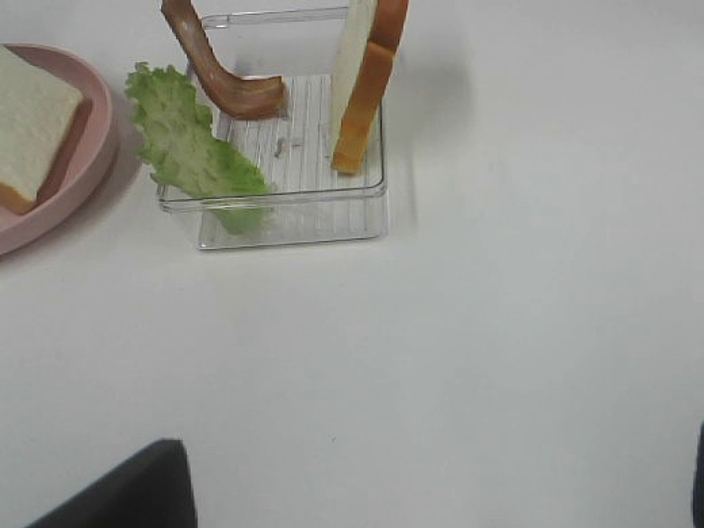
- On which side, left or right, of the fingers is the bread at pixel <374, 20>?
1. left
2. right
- 1.
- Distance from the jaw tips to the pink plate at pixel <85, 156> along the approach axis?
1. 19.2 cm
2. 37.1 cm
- 2.
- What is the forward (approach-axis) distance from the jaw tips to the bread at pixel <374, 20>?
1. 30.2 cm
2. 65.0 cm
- 1.
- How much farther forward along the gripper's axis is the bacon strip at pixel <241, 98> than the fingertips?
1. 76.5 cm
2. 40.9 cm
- 2.
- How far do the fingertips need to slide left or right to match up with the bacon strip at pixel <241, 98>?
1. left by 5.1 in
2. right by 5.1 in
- 1.
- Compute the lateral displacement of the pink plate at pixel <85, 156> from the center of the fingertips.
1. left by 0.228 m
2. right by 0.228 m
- 1.
